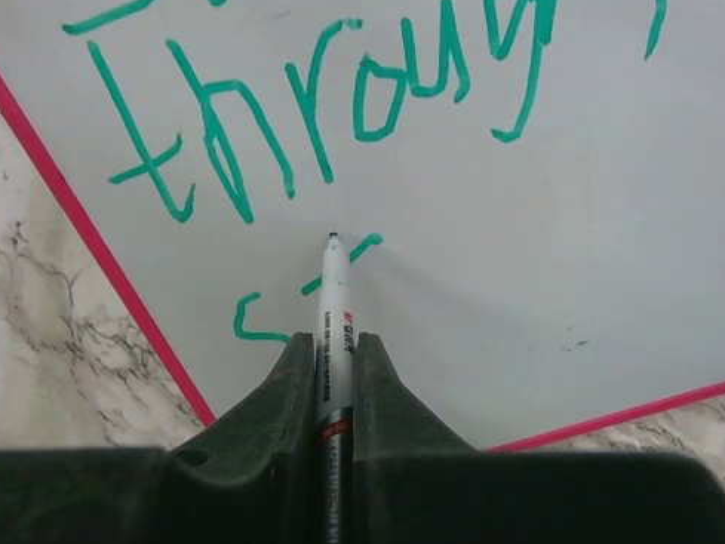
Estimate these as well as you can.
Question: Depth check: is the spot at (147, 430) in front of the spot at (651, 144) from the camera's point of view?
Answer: No

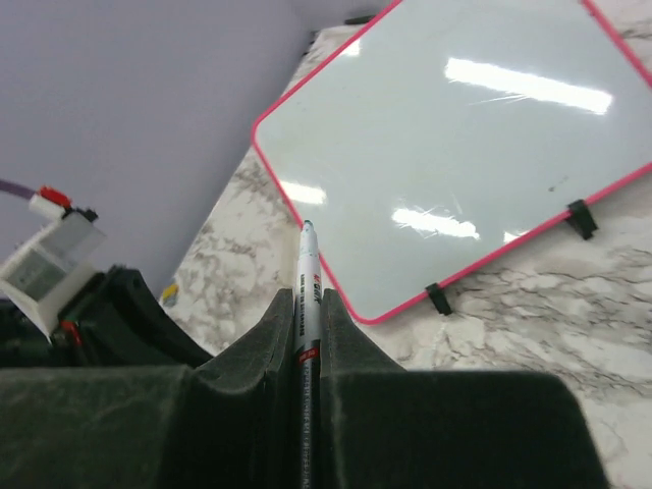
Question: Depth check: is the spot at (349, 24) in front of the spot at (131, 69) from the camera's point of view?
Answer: No

